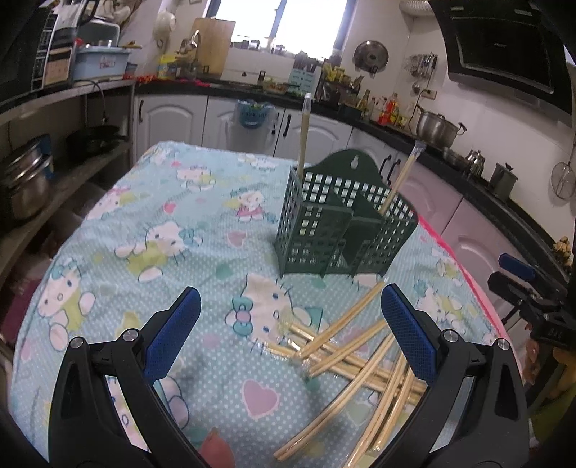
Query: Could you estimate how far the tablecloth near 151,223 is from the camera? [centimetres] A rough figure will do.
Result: 29 centimetres
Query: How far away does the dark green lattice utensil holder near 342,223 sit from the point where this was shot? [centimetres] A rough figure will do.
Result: 25 centimetres
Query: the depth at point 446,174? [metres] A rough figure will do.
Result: 0.57 metres
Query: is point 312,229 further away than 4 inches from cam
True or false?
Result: True
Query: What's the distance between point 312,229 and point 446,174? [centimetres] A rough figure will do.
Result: 61 centimetres
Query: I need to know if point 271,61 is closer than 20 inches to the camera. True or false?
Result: False
